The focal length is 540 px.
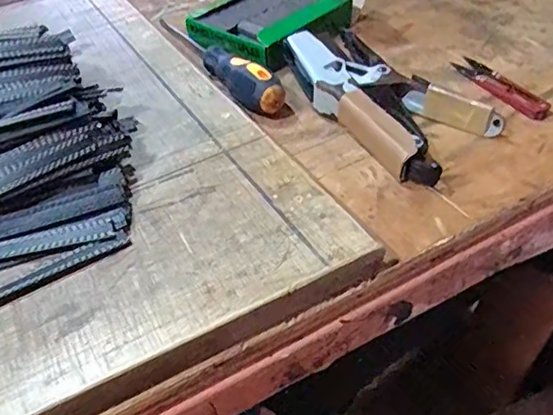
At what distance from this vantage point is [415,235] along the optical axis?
336 millimetres

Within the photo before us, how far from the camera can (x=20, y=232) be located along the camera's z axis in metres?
0.316

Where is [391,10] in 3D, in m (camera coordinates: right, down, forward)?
(0.121, -0.207, 0.574)

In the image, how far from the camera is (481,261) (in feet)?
1.201

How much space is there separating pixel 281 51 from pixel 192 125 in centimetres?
12.7

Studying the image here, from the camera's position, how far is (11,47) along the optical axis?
0.378 metres

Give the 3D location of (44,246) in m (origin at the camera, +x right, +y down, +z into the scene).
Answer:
(-0.135, 0.023, 0.307)

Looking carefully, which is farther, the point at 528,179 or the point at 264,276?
the point at 528,179

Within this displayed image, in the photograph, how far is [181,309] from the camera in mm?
276

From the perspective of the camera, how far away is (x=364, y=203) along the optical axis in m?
0.361

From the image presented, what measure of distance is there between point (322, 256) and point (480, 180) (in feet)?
0.473

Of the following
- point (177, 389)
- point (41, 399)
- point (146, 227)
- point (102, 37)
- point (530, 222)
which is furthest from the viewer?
point (102, 37)

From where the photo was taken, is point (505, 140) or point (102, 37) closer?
point (505, 140)

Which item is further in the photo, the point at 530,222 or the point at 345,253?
the point at 530,222

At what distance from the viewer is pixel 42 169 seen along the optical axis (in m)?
0.321

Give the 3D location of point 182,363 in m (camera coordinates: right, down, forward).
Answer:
(-0.048, 0.080, 0.274)

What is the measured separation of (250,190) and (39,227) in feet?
0.430

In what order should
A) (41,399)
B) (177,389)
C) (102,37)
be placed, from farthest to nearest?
(102,37)
(177,389)
(41,399)

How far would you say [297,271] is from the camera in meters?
0.292

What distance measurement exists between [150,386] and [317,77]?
264mm

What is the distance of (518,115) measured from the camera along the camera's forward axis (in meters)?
0.427

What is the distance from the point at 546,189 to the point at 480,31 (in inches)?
9.01

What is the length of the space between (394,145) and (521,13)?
28.7 centimetres
